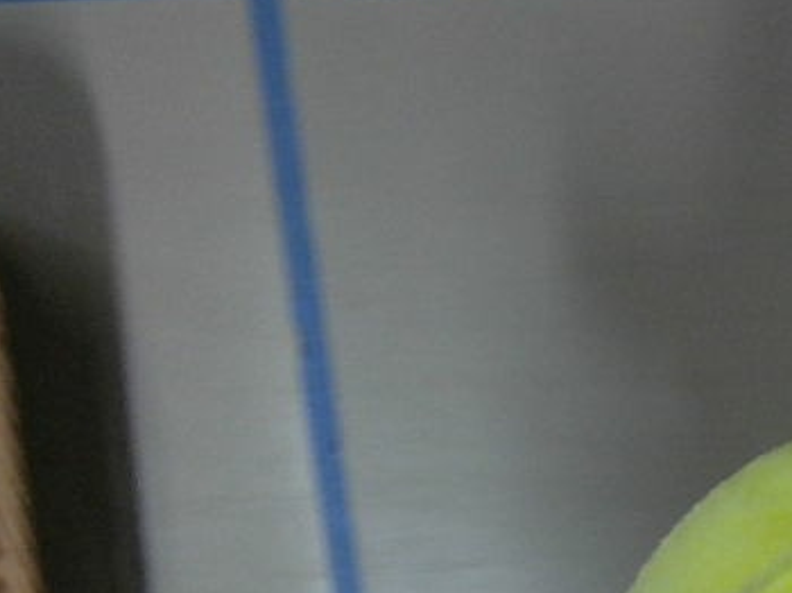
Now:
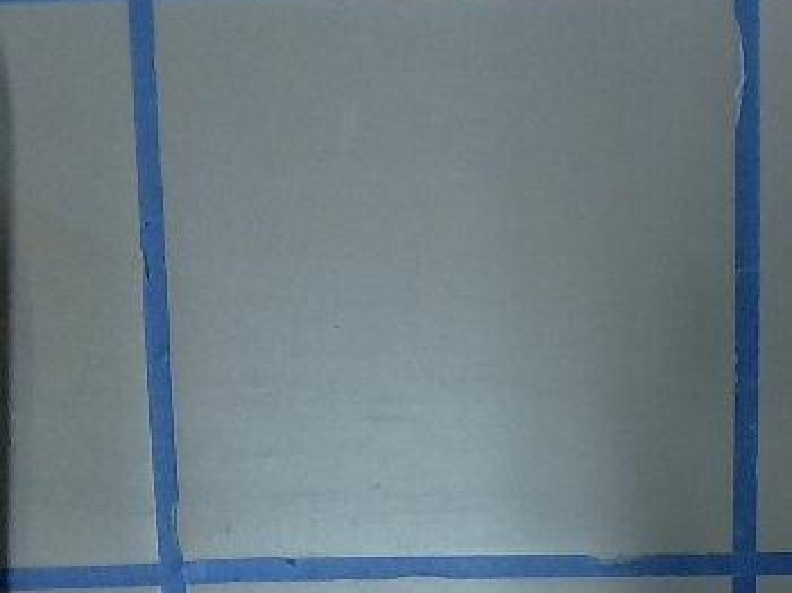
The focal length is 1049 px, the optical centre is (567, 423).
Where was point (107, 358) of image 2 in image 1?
[258, 454]
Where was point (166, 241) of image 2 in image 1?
[329, 306]
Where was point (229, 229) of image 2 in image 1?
[411, 290]
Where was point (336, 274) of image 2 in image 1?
[547, 343]
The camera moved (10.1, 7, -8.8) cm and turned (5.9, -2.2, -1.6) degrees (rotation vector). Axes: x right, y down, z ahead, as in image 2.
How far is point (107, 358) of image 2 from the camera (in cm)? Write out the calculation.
Same point in image 1: (258, 454)
Lens distortion: small
With the camera's turn undone = (258, 454) rotated by (-5.9, 2.2, 1.6) degrees = (297, 554)
Disparity in y = 554 - 358 = 196 px
Pixels from centre = 554 - 423 = 131 px
Depth = (focal length * move down - pixels from centre * move ahead) / disparity = (1049 * 7 - 131 * (-8.8)) / 196 = (7343 - (-1152.8)) / 196 = 8495.8 / 196 = 43.3 cm
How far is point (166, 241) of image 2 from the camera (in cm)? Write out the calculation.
Same point in image 1: (329, 306)
Lens distortion: small
With the camera's turn undone = (329, 306) rotated by (-5.9, 2.2, 1.6) degrees = (374, 409)
Disparity in x = 374 - 166 = 208 px
Pixels from centre = 374 - 567 = -193 px
Depth = (focal length * move right - pixels from centre * move ahead) / disparity = (1049 * 10.1 - (-193) * (-8.8)) / 208 = (10594.9 - 1698.4) / 208 = 8896.5 / 208 = 42.8 cm
